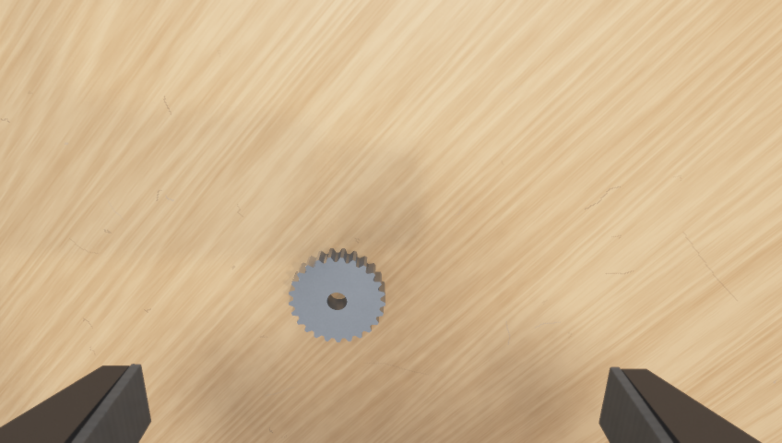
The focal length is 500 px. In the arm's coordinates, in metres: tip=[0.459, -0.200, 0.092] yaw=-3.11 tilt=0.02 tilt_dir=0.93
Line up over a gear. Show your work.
Gear: at (334, 310)
Spot straight below the gripper: (382, 222)
Gap right in the picture ≈ -0.019 m
Gap up in the picture ≈ -0.033 m
Picture right, in the arm's axes = (cos(yaw), sin(yaw)) = (cos(-3.11), sin(-3.11)) = (-1.000, -0.032)
Picture up, in the arm's axes = (-sin(yaw), cos(yaw)) = (0.032, -1.000)
Move = gap right × picture right + gap up × picture up = -0.019 × (-1.000, -0.032) + (-0.033) × (0.032, -1.000) = (0.018, 0.034) m
Goal = tip + move = (0.459, -0.200) + (0.018, 0.034) = (0.477, -0.166) m
Distance to move = √(0.018² + 0.034²) = 0.038 m
Already lined up (within 0.02 m)? 0.038 ≥ 0.02, so no
